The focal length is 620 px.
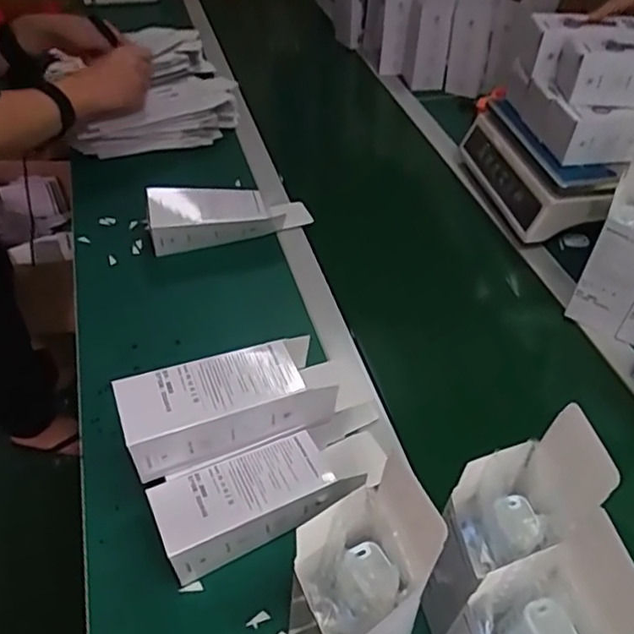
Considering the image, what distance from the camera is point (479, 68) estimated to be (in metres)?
1.264

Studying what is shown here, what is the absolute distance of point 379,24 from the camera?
134.3 cm

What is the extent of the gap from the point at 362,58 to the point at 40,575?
177.0cm

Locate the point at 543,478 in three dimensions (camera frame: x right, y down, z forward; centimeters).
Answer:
(16.7, 12.0, 44.6)

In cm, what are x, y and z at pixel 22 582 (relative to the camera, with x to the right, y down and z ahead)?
(-91.8, 83.0, 192.4)

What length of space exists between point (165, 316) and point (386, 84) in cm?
76.8

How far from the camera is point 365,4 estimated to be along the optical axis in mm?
1365

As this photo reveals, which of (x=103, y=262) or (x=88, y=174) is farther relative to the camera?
(x=88, y=174)

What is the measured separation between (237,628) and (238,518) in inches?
4.02

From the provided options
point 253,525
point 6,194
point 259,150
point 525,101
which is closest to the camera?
point 253,525

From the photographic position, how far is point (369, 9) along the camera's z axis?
136.0 cm

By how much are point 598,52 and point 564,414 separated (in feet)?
2.051

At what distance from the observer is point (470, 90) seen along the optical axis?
129.8 cm

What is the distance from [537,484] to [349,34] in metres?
1.250

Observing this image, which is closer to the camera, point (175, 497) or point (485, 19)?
point (175, 497)

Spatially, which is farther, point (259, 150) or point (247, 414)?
point (259, 150)

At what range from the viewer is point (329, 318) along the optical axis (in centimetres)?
109.3

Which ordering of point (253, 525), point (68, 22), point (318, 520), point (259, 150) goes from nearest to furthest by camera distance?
point (318, 520), point (253, 525), point (68, 22), point (259, 150)

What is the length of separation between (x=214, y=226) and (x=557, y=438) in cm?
59.7

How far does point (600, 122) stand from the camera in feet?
2.805

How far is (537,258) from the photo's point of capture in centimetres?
94.2

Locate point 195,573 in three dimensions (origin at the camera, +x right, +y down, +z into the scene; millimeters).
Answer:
(-112, 236, 562)

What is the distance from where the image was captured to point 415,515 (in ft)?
1.305
